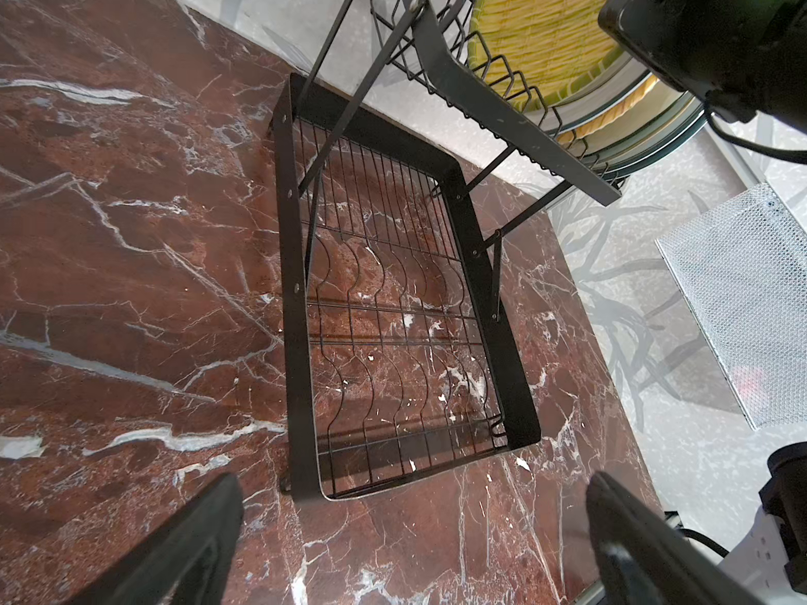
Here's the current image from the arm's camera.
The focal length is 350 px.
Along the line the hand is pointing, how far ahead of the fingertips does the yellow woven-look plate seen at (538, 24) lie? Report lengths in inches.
11.4 in more.

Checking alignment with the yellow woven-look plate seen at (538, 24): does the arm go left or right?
right

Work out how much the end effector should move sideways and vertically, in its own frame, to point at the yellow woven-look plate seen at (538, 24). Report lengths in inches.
It's 4.1 in to the right and 5.8 in up in the gripper's frame.

